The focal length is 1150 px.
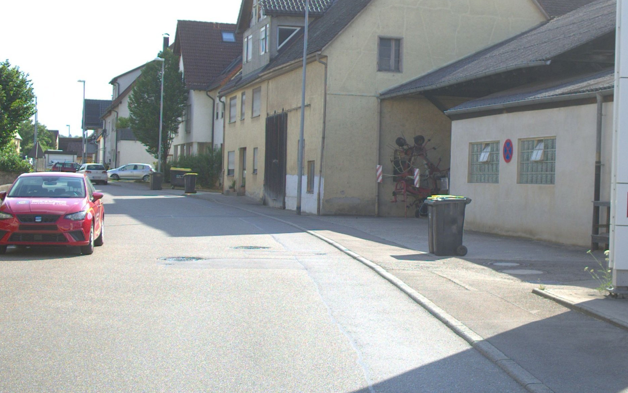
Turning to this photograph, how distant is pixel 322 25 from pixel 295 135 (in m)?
6.69

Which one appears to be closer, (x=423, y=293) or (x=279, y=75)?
(x=423, y=293)

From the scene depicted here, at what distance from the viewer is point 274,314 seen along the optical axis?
1215 centimetres

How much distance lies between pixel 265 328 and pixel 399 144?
30.1m

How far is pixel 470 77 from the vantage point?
33611mm

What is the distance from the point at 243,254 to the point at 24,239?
3954 mm

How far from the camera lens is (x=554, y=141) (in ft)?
83.6

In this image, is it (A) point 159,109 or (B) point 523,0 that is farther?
(A) point 159,109

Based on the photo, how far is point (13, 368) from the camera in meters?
8.67

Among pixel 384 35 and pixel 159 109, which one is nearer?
pixel 384 35

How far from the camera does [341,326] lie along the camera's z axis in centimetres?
1136

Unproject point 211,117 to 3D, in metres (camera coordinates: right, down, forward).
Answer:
(-6.92, -5.33, 77.48)

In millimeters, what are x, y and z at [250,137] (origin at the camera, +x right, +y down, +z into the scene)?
(-3136, -2861, 56412)

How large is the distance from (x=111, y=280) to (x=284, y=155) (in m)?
32.3

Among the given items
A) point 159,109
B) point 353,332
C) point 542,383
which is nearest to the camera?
point 542,383

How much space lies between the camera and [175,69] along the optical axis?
7849 cm

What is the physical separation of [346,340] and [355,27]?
30.7 metres

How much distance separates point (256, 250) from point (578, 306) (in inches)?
415

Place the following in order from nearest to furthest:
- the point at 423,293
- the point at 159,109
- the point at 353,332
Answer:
the point at 353,332, the point at 423,293, the point at 159,109

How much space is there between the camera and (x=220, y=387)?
808 cm

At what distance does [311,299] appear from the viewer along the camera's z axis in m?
13.7

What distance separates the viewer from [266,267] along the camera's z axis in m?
18.1

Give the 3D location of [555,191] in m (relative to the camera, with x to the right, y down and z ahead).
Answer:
(5.30, -0.12, 25.14)
